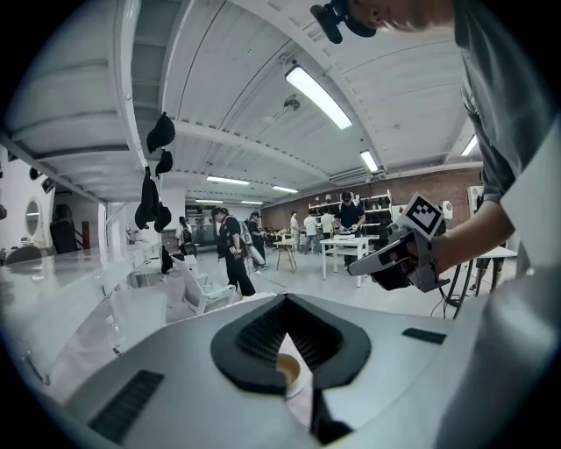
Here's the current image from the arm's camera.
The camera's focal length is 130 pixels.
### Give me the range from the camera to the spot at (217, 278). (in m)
2.77 metres

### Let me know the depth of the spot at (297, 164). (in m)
3.22 metres

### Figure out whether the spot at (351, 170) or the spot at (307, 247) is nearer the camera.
The spot at (351, 170)

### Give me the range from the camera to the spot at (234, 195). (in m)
5.09 metres

